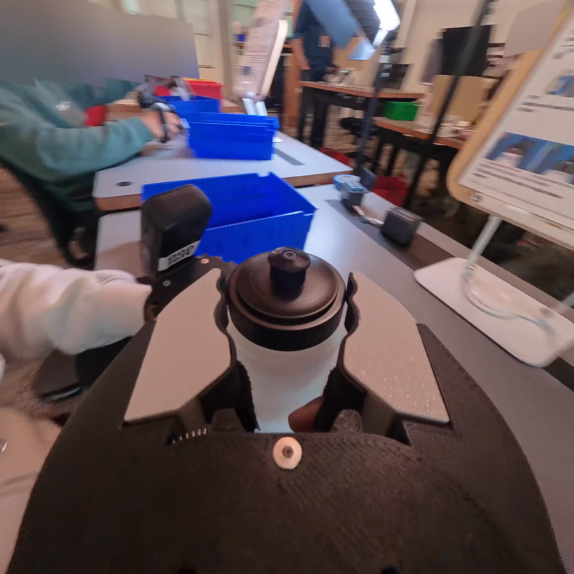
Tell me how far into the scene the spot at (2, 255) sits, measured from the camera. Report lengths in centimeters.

154.6cm

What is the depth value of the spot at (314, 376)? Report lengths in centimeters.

31.0cm

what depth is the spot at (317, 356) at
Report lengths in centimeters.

32.7cm

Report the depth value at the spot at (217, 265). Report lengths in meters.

0.233m

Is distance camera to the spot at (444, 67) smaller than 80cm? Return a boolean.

False

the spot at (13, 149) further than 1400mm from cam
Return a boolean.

False

